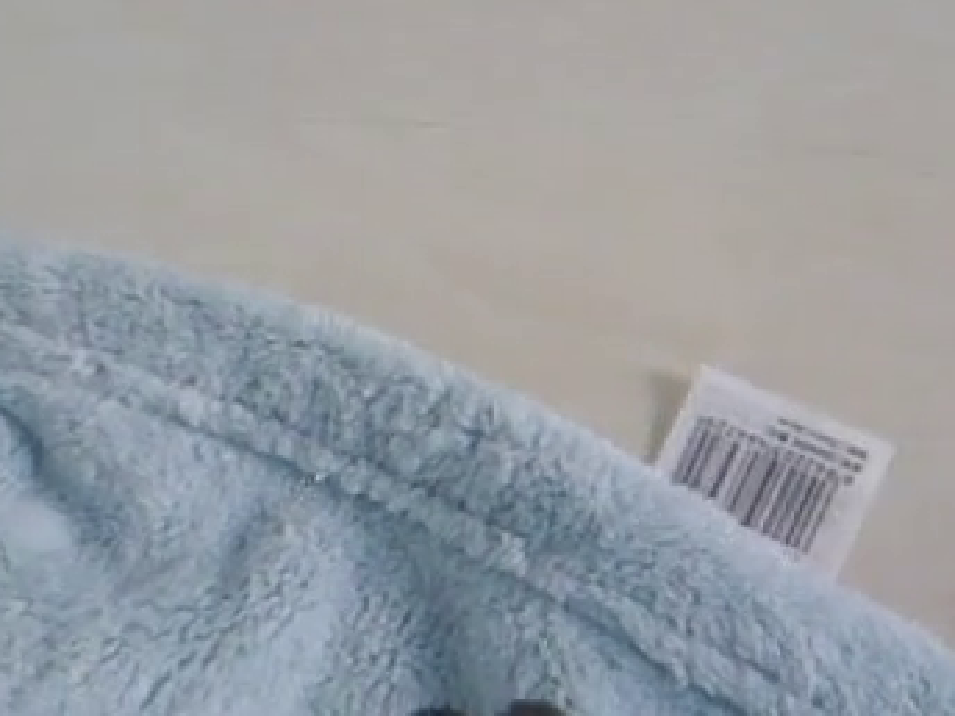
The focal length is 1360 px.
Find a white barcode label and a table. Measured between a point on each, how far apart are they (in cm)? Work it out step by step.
White barcode label: pixel (773, 462), depth: about 19.9 cm
Table: pixel (717, 112), depth: about 21.5 cm
Offset across the image: about 5.5 cm
Depth offset = 21.5 - 19.9 = 1.6 cm
Distance = sqrt(offset across the image^2 + depth offset^2) = sqrt(5.5^2 + 1.6^2) = 5.7 cm
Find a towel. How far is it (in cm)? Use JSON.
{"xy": [165, 639], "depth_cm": 19.9}
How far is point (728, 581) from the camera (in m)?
0.193
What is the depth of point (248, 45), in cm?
22.8
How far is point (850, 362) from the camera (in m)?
0.203
